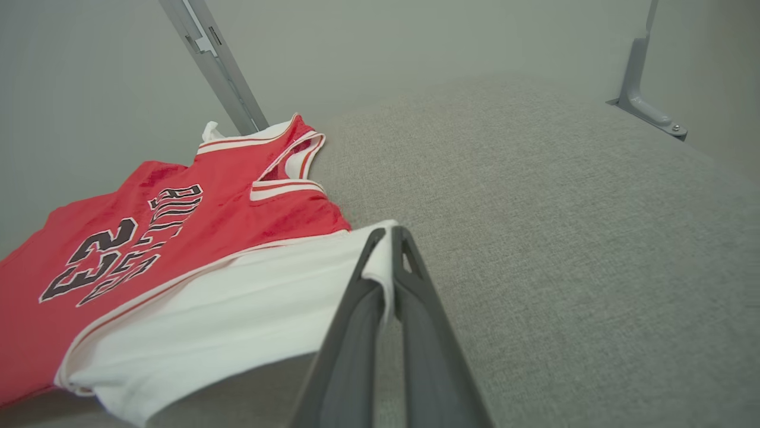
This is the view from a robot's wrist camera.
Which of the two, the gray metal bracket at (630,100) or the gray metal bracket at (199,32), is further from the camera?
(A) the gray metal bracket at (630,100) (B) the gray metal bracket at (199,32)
A
